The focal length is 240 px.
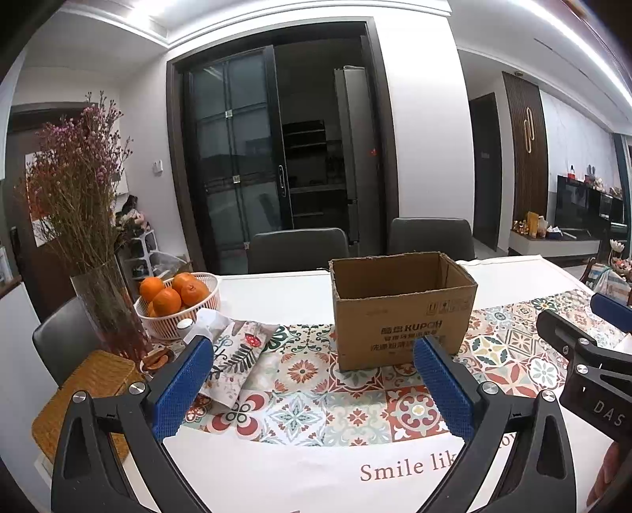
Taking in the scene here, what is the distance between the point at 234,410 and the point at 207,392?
5.3cm

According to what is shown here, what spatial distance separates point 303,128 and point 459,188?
227.0cm

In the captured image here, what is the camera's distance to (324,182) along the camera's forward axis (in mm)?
3131

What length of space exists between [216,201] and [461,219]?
62.84 inches

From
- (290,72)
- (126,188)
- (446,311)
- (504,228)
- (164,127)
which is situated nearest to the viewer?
(446,311)

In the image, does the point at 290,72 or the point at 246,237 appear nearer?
the point at 246,237

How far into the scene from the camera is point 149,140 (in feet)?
4.508

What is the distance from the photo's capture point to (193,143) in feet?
4.861

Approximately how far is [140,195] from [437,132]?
2257mm

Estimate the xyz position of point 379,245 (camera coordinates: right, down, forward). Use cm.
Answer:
(50.4, -17.8, 181.3)

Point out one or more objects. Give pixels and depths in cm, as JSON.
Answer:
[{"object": "fruit basket", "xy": [178, 302], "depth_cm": 48.8}]

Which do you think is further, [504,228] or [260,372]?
[504,228]

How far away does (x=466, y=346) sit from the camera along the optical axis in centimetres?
38.9

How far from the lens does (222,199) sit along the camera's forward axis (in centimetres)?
166.1

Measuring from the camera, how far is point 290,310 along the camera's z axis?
0.592 m

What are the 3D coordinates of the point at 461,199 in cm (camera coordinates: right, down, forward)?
(102.7, -47.7, 140.4)

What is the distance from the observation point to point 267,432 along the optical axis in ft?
0.947

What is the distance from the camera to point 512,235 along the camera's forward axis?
81.77 inches
